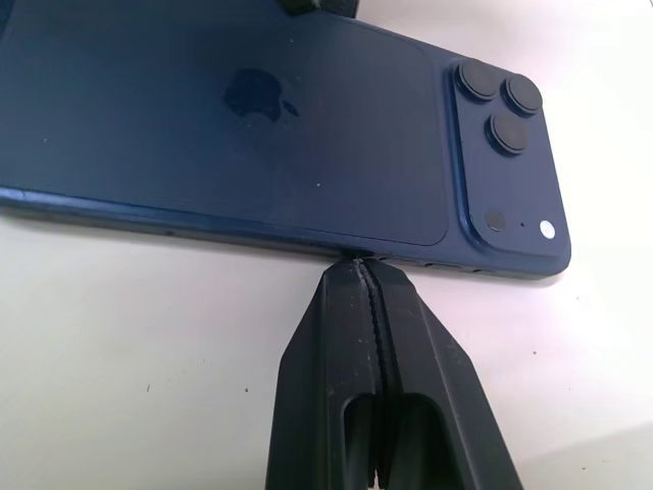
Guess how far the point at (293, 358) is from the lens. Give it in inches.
2.6 inches

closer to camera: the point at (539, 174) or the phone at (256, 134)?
the phone at (256, 134)

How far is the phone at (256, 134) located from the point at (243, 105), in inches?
0.3 inches

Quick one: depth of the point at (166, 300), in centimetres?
9.0 centimetres

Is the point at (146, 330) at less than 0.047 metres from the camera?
no

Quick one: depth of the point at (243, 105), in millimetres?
99 millimetres

